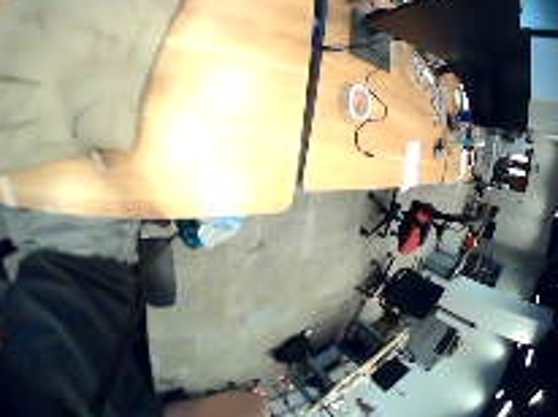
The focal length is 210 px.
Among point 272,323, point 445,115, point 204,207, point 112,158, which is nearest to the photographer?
point 112,158

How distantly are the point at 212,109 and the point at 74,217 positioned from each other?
467 millimetres

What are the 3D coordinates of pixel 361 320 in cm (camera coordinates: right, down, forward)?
(128.2, 181.6, 309.0)

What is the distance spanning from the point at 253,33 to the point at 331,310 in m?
2.788

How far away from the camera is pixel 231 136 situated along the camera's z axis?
38.9cm

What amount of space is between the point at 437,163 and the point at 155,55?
4.808 ft

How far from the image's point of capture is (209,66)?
0.314 m

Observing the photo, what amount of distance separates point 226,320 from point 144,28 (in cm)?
200.2

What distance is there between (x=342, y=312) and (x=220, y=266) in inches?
76.01

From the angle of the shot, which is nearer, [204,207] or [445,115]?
[204,207]

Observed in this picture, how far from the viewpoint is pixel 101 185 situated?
30.3 cm

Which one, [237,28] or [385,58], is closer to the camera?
[237,28]

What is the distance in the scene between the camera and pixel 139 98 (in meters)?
0.278

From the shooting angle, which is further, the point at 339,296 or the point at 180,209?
the point at 339,296

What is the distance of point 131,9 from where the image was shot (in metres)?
0.196

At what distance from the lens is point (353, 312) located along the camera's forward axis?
282.8 centimetres

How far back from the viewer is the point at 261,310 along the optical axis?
1.897 meters

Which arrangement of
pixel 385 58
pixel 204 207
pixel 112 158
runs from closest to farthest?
pixel 112 158, pixel 204 207, pixel 385 58

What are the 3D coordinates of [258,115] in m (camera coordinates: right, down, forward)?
(-0.041, -0.191, 0.399)

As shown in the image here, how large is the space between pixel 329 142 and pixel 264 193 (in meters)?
0.264

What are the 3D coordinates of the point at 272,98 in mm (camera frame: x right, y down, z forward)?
(-12, -230, 400)

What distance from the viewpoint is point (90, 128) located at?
10.00 inches

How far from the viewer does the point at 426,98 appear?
2.756 ft
